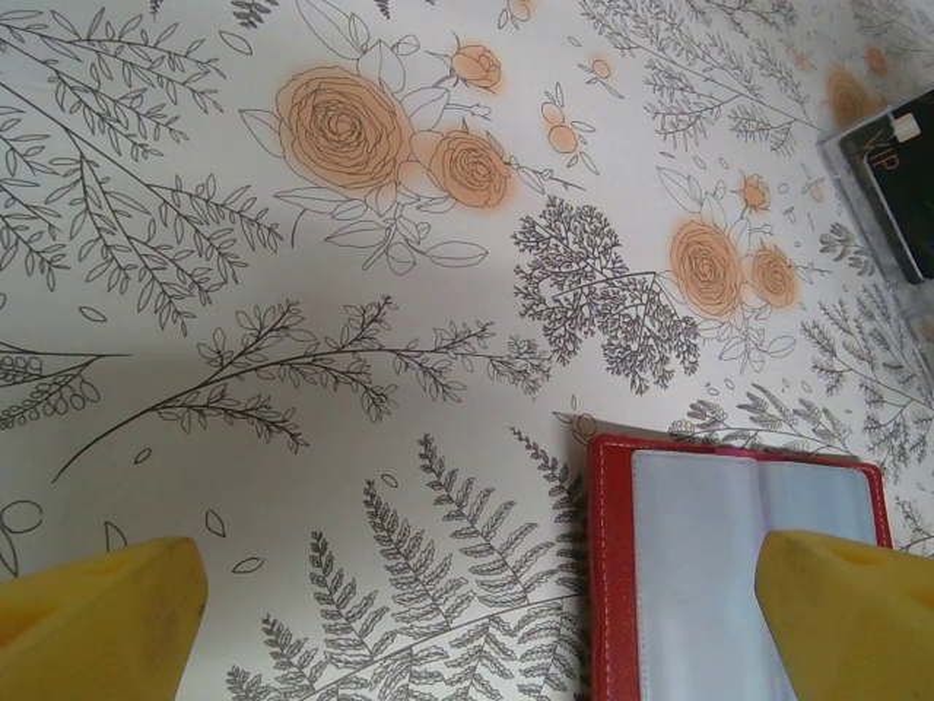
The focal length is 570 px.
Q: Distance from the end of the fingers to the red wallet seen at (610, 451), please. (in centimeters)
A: 8.6 centimetres
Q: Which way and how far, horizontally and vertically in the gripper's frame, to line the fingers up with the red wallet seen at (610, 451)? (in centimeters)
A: right 3.9 centimetres, down 2.9 centimetres
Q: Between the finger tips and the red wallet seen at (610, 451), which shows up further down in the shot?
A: the finger tips
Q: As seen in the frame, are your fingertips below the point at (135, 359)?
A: yes
